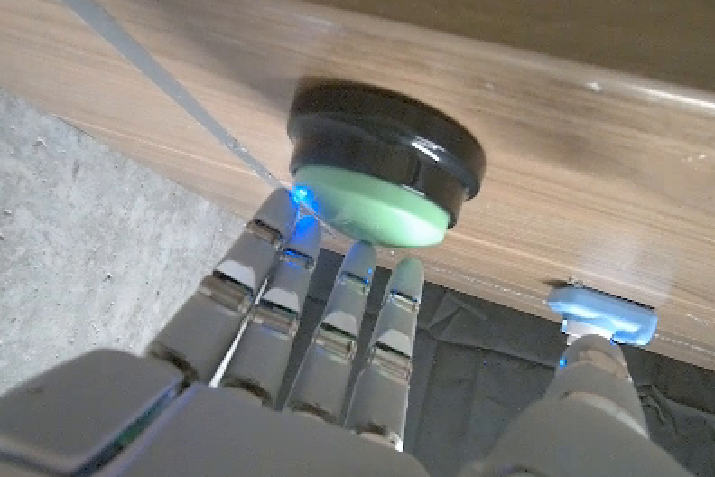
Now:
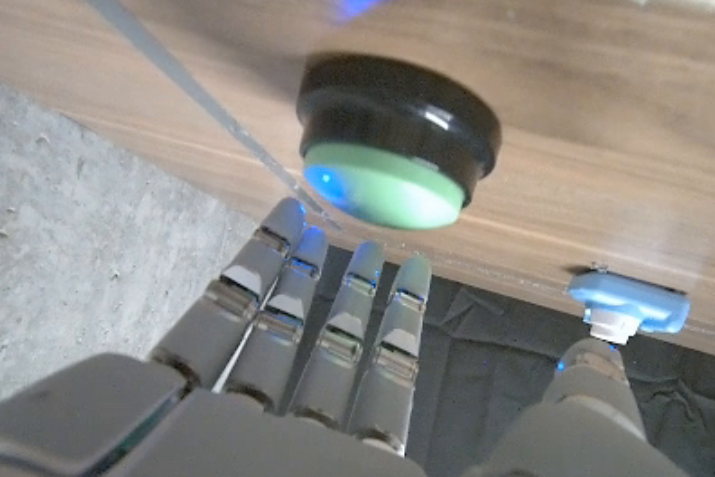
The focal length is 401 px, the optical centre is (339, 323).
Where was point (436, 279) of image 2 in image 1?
[427, 283]
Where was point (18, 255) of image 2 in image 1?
[14, 257]
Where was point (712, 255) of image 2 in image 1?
[673, 278]
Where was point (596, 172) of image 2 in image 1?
[568, 206]
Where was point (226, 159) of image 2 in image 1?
[222, 169]
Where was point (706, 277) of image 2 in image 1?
[671, 296]
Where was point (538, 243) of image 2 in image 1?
[519, 258]
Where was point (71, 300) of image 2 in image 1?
[64, 301]
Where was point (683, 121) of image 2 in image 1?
[638, 174]
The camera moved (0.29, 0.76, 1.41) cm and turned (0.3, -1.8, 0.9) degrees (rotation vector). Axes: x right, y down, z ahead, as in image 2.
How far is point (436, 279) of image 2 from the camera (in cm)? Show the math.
Match in image 1: (427, 283)
Lens distortion: small
With the camera's turn undone = (427, 283) rotated by (-0.3, 1.8, -0.9) degrees = (440, 283)
Disparity in x = 440 - 436 = 4 px, too small to triangulate
Estimated depth ≈ 81.3 cm
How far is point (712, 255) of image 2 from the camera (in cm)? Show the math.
Match in image 1: (673, 278)
Lens distortion: small
With the camera's turn undone = (673, 278) rotated by (-0.3, 1.8, -0.9) degrees = (694, 273)
Disparity in x = 694 - 712 = -18 px
Pixels from centre = 694 - 339 = 355 px
Depth = (focal length * move right - pixels from centre * move ahead) / disparity = (401 * 0.29 - 355 * 1.41) / (-18) = (116.29 - 500.55) / (-18) = -384.26 / (-18) = 21.3 cm
